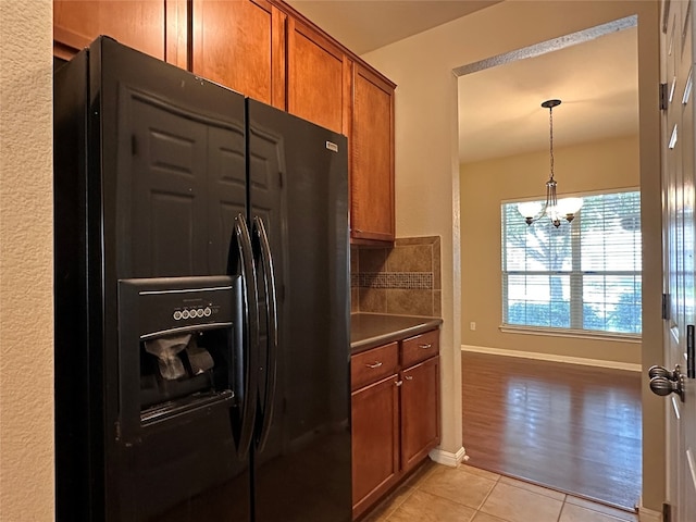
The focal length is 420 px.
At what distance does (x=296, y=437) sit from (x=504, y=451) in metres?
1.91

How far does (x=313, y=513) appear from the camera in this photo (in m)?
1.41

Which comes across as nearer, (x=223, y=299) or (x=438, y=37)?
(x=223, y=299)

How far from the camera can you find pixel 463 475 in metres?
2.40

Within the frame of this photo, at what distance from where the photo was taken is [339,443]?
1544 mm

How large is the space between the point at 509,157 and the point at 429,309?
385 centimetres

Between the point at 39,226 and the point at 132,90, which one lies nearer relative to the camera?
the point at 39,226

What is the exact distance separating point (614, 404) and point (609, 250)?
6.89 ft

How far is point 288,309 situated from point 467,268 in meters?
5.05

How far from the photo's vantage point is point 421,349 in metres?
2.36

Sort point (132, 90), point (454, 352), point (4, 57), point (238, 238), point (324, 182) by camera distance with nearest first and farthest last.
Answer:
point (4, 57) < point (132, 90) < point (238, 238) < point (324, 182) < point (454, 352)

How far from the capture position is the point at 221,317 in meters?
1.10

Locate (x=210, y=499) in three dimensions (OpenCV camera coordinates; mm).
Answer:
(-356, 617, 1085)

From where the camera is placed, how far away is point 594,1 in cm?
208

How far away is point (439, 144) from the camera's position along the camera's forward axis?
2574mm

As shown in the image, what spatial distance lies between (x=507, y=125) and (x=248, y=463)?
14.0 feet

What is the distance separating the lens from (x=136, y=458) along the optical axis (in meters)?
0.94

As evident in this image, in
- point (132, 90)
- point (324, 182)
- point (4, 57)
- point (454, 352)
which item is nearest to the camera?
point (4, 57)

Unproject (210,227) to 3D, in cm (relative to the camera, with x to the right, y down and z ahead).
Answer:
(-36, -9, 110)

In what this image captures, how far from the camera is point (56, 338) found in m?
0.99

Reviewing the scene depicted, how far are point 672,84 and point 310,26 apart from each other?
5.13 feet

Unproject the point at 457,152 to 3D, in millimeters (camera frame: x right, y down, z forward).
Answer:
(682, -675, 2617)

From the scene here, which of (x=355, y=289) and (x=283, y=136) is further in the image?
(x=355, y=289)
